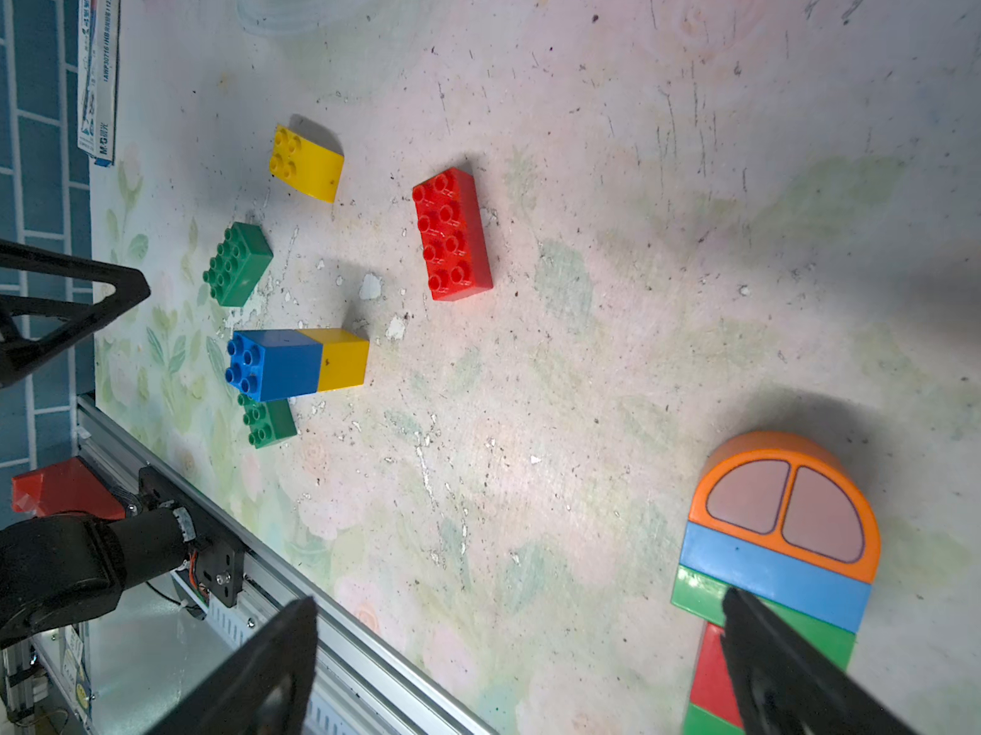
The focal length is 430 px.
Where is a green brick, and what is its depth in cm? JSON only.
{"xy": [241, 258], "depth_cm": 34.6}
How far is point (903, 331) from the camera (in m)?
0.17
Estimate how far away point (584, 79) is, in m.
0.22
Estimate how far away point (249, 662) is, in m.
0.07
